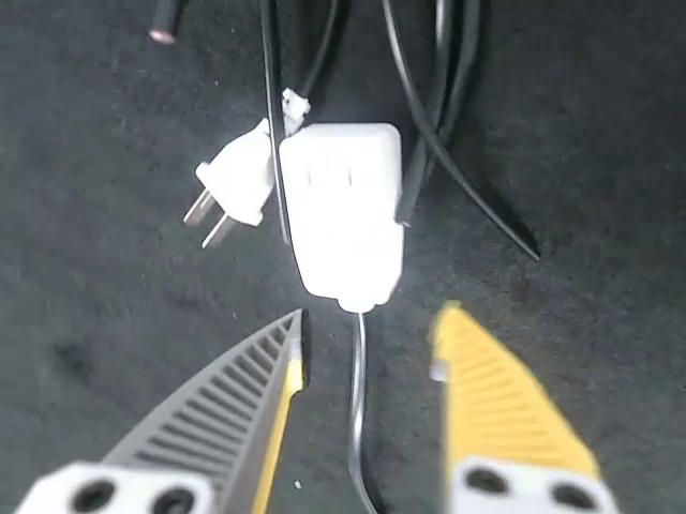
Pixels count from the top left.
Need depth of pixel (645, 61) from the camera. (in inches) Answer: 5.4 inches from the camera.
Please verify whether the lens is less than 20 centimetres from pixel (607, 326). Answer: yes
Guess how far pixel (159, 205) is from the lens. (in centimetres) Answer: Somewhere near 18.1 centimetres.
